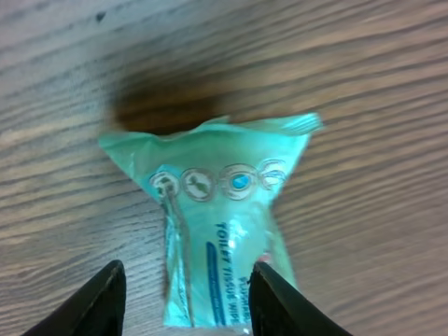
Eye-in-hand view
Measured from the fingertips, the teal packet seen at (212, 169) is forty millimetres away.
